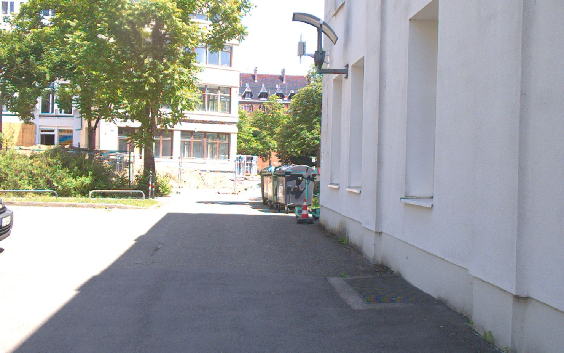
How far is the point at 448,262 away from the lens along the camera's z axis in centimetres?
667

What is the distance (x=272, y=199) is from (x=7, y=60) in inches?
456

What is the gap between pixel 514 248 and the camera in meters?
4.96

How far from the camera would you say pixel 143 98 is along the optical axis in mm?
24352

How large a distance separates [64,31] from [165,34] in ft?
20.6

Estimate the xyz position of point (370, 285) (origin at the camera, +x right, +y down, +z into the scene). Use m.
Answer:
(1.11, 1.31, 7.81)

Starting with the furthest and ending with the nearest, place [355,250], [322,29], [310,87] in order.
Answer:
[310,87]
[322,29]
[355,250]

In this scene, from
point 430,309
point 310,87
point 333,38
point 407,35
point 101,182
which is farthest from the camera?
point 310,87

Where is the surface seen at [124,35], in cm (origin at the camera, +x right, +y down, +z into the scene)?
(-682, -581, 2632)

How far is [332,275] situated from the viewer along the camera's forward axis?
27.7 ft

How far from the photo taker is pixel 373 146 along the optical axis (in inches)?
381

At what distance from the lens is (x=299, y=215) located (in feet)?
54.0

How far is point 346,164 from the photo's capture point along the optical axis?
12316 millimetres

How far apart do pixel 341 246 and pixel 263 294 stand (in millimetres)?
4468

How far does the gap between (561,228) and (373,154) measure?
17.3 ft

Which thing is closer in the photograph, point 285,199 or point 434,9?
point 434,9

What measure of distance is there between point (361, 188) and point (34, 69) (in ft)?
59.5

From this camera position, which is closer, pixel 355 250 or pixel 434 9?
pixel 434 9

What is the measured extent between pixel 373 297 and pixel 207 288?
6.42ft

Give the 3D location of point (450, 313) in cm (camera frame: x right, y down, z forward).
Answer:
(167, 129, 621)

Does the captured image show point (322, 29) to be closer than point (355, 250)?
No

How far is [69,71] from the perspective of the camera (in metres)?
26.1

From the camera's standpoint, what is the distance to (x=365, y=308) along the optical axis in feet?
21.7
